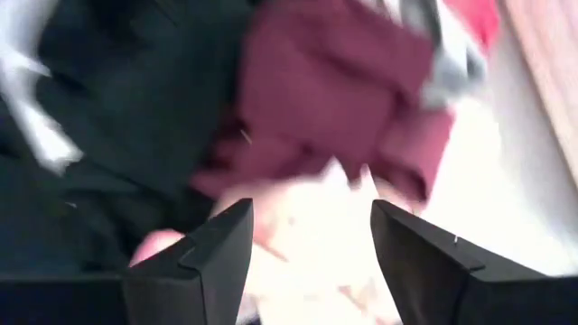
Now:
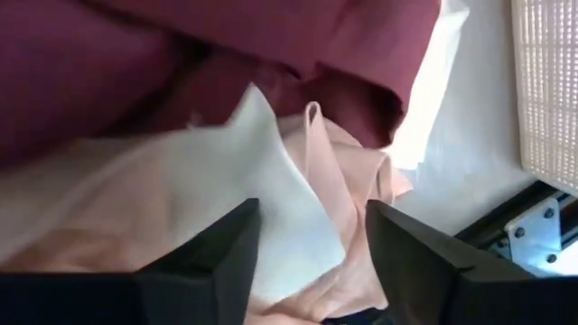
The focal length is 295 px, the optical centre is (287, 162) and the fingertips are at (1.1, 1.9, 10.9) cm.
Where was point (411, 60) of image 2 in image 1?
[435, 151]
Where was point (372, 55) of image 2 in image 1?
[409, 145]
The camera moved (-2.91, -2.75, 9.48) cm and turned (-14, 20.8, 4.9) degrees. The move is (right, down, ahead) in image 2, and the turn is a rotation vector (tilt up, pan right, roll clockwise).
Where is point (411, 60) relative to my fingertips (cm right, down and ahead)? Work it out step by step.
Match in image 1: (435, 151)
Lens distortion: small
Without the rotation = (435, 151) rotated by (14, -20.8, -4.9) degrees = (316, 73)
Disparity in x = 316 - 411 = -95 px
Pixels from centre = 316 - 287 = 29 px
Depth = (focal length × move right - pixels from centre × move ahead) / disparity = (295 × (-2.91) - 29 × 9.48) / (-95) = (-858.45 - 274.92) / (-95) = -1133.37 / (-95) = 11.9 cm
Right of the camera = (x - centre x) × depth / focal length = (411 - 287) × 11.9 / 295 = 5.0 cm
Down from the camera = (y - centre y) × depth / focal length = (60 - 162) × 11.9 / 295 = -4.1 cm
From the fingertips = (right, down, depth) - fingertips = (5.0, -4.1, 11.9) - (1.1, 1.9, 10.9) = (3.9, -6.0, 1.0) cm
Would closing now pinch that exact spot? no
